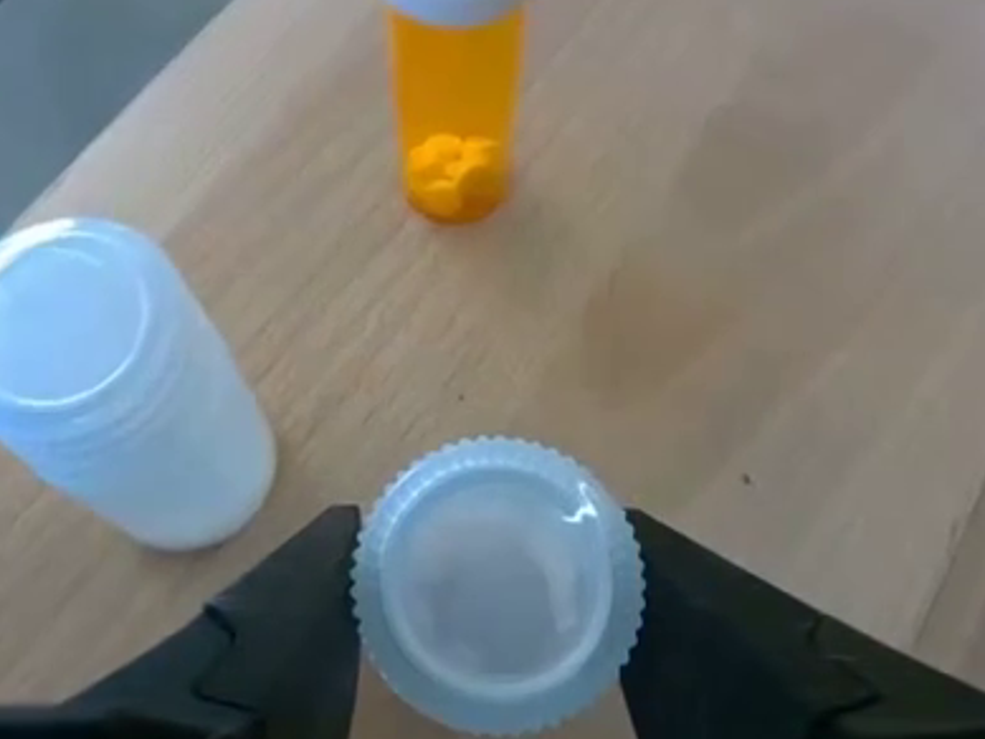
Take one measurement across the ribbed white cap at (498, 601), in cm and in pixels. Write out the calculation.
Real span ≈ 3.1 cm
Endpoints: (498, 439), (498, 735)
Span in the image = 735 - 439 = 296 px
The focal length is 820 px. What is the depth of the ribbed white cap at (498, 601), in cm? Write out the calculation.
Distance = focal length * real span / span in the image = 820 * 3.1 / 296 = 8.6 cm
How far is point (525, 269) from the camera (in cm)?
17.0
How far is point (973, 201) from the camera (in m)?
0.172
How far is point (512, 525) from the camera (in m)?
0.085
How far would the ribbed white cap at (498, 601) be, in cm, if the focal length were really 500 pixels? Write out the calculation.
Distance = focal length * real span / span in the image = 500 * 3.1 / 296 = 5.2 cm
